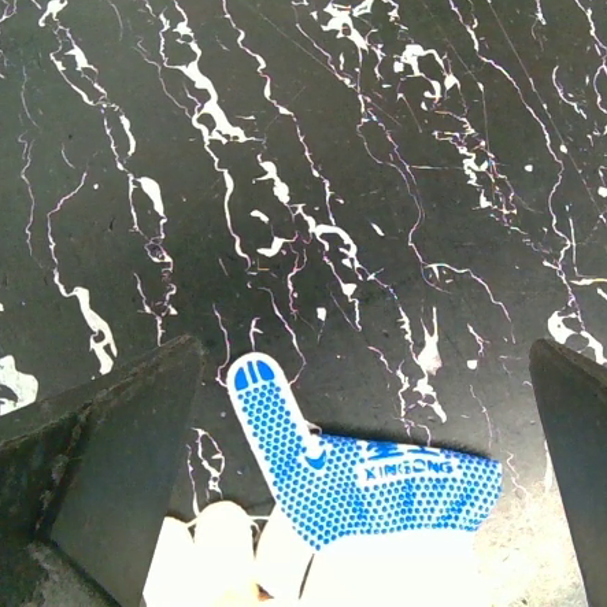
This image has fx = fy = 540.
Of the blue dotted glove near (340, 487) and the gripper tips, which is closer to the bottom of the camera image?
The blue dotted glove near (340, 487)
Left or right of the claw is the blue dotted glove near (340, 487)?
Left
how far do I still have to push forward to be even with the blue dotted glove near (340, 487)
1.5 centimeters
